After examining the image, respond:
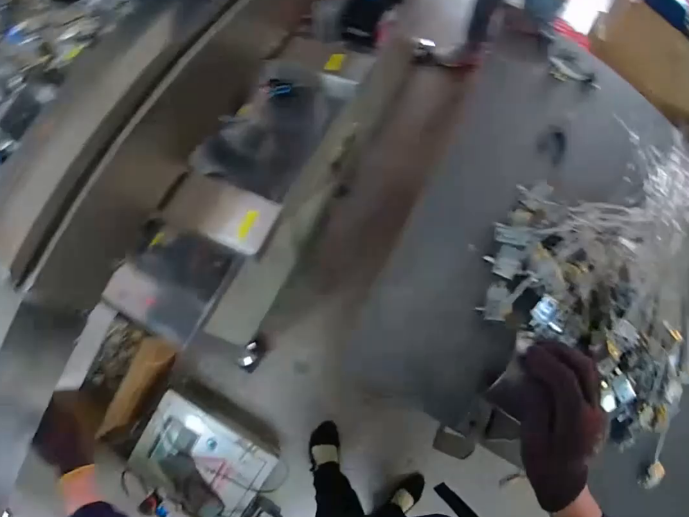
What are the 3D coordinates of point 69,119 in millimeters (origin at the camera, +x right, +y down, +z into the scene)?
(-261, -150, 305)

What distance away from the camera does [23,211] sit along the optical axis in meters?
0.285

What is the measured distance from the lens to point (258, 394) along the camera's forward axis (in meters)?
1.223

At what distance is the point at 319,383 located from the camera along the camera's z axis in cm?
129.4

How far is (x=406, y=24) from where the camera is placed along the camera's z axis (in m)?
1.789

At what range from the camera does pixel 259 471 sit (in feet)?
3.466

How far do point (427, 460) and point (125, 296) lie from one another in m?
1.125

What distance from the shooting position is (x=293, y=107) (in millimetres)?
745

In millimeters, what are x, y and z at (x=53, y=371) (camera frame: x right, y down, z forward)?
(-321, 120, 339)

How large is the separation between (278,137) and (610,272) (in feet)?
2.148

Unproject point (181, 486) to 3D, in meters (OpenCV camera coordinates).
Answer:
(-0.462, 0.675, 0.955)

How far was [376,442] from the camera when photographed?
4.169ft

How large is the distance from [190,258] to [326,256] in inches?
25.91

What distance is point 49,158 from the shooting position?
0.972ft

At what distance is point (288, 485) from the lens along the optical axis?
111.7cm
